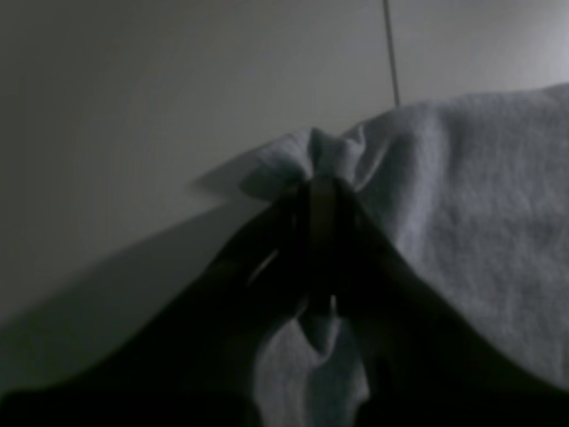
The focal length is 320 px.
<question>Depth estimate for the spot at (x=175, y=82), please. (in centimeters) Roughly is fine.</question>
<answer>11 centimeters</answer>
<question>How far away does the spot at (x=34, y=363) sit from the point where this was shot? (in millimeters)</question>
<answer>123 millimeters</answer>
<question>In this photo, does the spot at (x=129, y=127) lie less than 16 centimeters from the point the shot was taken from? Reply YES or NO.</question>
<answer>YES</answer>
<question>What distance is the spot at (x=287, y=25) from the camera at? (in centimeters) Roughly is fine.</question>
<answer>11 centimeters</answer>
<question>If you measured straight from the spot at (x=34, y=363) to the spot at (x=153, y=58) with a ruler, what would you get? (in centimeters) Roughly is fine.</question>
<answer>12 centimeters</answer>
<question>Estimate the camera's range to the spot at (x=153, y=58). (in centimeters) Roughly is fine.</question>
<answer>11 centimeters</answer>
